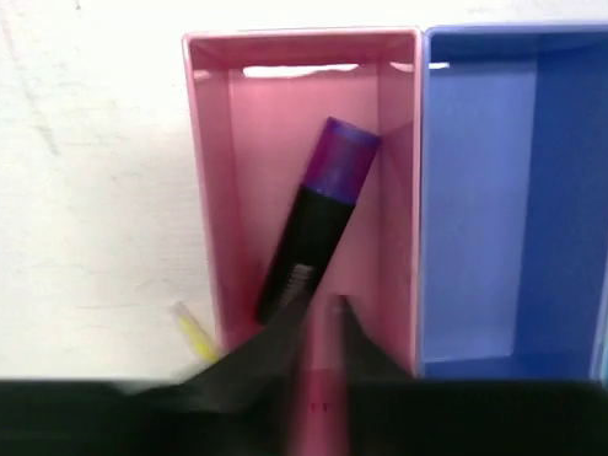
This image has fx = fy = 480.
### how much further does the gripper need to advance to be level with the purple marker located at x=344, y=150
8.5 cm or so.

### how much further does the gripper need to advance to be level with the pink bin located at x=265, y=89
11.0 cm or so.

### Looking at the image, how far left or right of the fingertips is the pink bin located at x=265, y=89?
It's 2.7 cm left.

